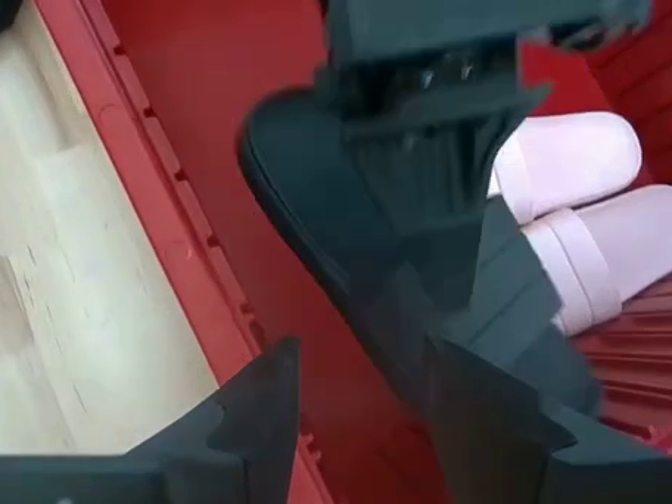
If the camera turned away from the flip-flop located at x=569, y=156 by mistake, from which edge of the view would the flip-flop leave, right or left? Right.
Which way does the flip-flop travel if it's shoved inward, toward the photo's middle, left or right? Left.
